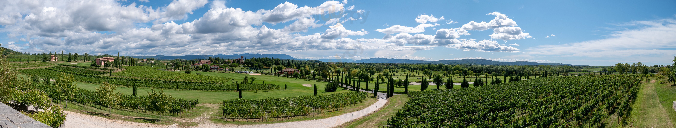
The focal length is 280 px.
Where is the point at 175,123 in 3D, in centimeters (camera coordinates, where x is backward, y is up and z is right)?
(-2506, -537, -1465)

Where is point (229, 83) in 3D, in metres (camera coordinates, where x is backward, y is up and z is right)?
(-76.06, -5.33, -29.75)

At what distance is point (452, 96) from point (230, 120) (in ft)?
114

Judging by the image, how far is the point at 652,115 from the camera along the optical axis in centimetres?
2550

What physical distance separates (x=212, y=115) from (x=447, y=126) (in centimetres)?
2414

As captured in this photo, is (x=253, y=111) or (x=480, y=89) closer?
(x=253, y=111)

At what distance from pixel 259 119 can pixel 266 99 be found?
461 inches

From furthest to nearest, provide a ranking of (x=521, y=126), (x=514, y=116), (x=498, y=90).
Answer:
(x=498, y=90)
(x=514, y=116)
(x=521, y=126)

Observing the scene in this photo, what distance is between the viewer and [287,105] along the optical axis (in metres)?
35.5

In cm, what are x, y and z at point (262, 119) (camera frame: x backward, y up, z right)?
(-2909, -583, -790)

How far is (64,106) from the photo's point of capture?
26922 mm

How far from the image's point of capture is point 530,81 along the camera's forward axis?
255 ft

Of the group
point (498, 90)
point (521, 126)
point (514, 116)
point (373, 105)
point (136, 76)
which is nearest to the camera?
point (521, 126)

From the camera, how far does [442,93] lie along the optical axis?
52.7 meters

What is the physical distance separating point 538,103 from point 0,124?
45140 millimetres

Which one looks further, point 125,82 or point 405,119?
point 125,82

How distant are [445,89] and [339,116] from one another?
148ft

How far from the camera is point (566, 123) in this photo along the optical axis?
23703mm

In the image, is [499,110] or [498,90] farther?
[498,90]

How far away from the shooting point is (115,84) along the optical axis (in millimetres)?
58000

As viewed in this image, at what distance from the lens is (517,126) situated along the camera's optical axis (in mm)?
22000

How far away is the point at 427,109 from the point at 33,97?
121ft

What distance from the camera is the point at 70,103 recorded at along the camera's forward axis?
29.4 m
